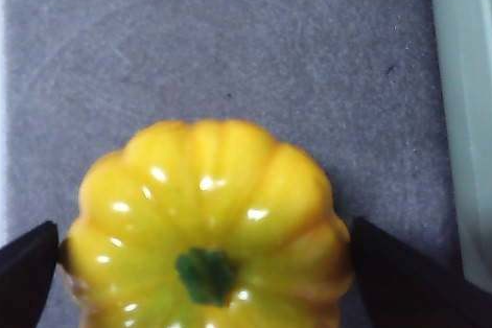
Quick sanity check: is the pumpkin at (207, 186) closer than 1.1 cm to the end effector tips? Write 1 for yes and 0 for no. 0
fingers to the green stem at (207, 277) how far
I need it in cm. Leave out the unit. 2.5
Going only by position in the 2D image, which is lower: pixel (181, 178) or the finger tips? the finger tips
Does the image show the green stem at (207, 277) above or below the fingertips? below
